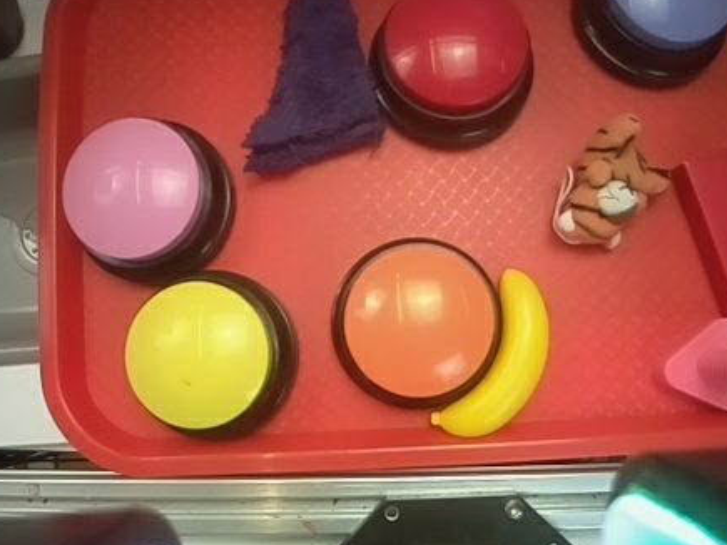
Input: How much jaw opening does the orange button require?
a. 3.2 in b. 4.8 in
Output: a
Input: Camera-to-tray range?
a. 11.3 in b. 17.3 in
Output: a
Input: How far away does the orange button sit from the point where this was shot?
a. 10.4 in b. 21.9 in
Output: a
